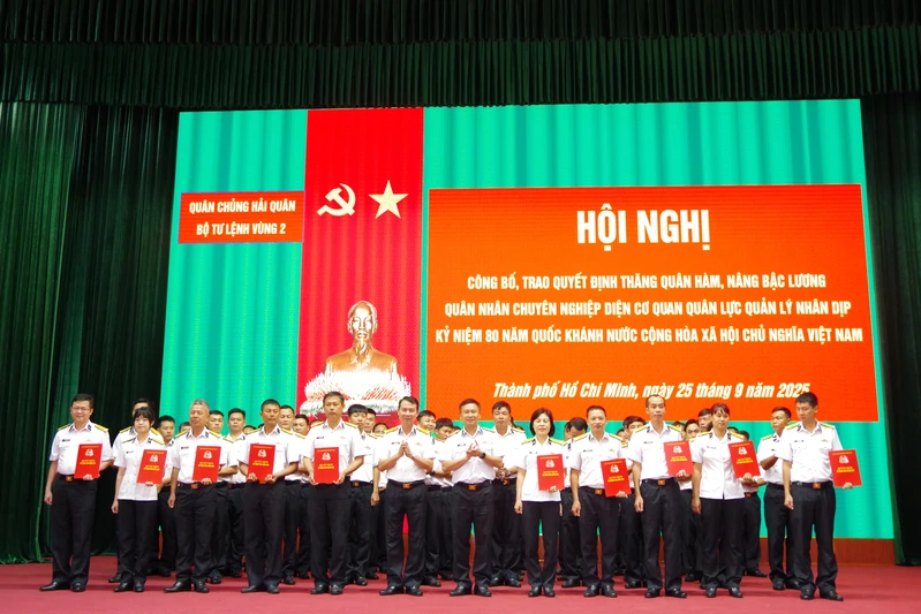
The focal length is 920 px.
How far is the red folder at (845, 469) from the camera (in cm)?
780.0
